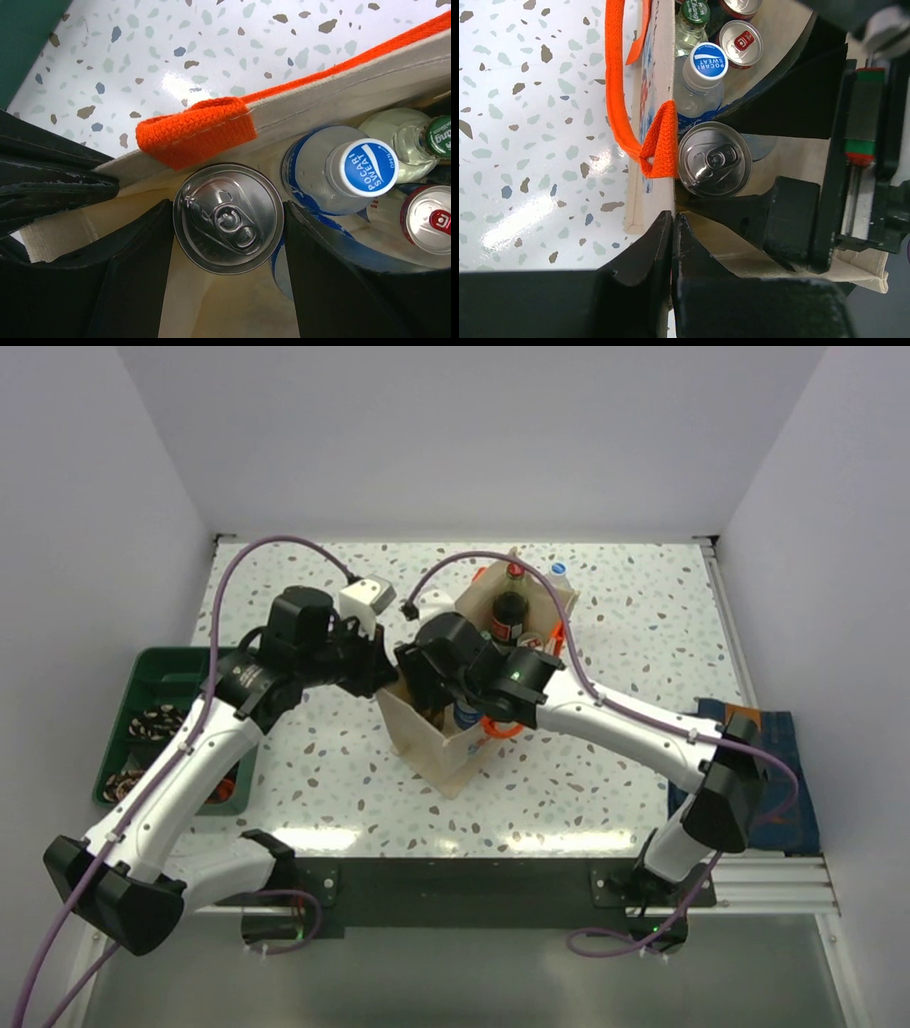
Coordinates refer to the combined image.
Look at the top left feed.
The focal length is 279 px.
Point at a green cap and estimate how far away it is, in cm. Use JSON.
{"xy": [440, 133], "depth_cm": 17.4}
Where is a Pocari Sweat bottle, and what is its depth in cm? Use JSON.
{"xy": [366, 167], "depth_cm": 13.8}
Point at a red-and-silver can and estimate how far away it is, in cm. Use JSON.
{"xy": [433, 225], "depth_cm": 20.6}
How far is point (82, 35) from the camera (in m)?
0.36
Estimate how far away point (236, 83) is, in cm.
34.9
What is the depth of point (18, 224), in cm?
9.1
